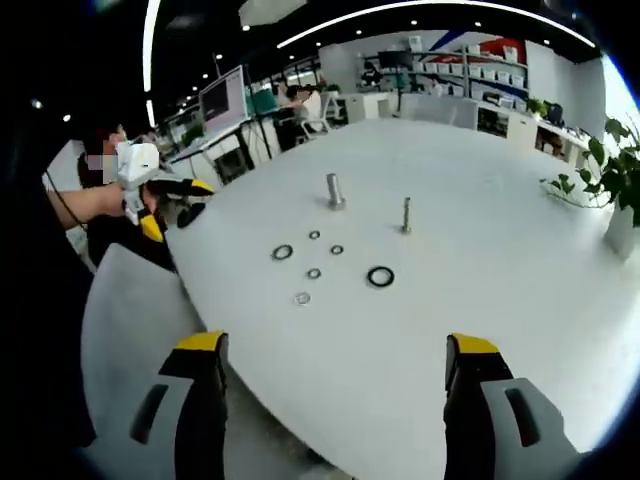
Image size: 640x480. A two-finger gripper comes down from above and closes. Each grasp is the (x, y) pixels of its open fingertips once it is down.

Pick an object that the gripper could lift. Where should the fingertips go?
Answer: [[317, 192], [352, 189]]

